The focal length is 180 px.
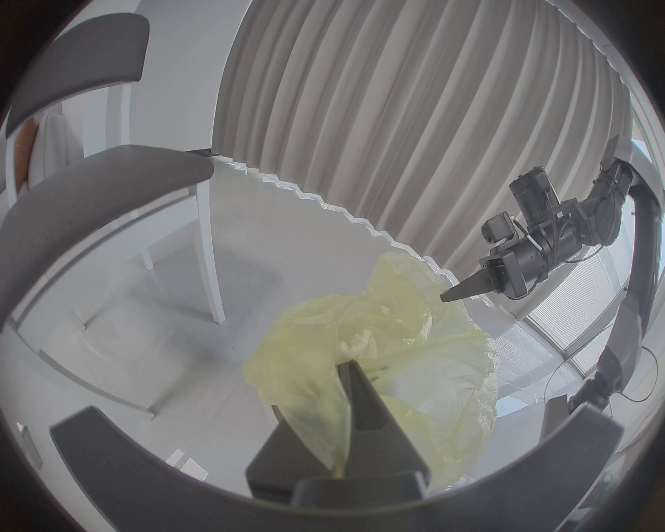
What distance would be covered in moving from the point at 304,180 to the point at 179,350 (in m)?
1.344

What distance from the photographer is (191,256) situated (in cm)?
61.1

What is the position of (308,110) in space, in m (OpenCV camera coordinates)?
(-0.187, -1.150, 1.055)

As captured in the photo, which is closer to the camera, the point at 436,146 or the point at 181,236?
the point at 181,236

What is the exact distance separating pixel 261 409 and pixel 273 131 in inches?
67.29

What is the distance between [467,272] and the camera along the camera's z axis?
3.705 feet

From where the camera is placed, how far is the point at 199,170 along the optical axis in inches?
7.98

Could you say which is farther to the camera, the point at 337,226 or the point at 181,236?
the point at 337,226

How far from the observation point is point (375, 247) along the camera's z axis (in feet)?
3.789

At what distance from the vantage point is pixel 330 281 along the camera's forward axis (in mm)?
783

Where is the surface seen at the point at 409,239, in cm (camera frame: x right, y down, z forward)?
(56.4, -20.6, 127.7)

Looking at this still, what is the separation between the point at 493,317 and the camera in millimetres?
1065

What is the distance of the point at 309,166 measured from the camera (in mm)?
1252

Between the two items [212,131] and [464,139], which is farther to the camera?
[212,131]

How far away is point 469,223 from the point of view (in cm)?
100.6

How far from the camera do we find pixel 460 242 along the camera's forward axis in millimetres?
1083

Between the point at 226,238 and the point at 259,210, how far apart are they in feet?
1.130

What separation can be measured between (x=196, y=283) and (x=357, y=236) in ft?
3.102

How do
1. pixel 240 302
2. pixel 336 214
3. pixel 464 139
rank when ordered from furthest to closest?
pixel 336 214 > pixel 464 139 > pixel 240 302

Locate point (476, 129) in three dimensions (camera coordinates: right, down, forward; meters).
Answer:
(0.845, -0.813, 0.713)

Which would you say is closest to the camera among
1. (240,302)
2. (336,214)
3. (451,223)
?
(240,302)

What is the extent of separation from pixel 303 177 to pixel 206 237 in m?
1.227

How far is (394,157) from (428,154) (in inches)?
8.80
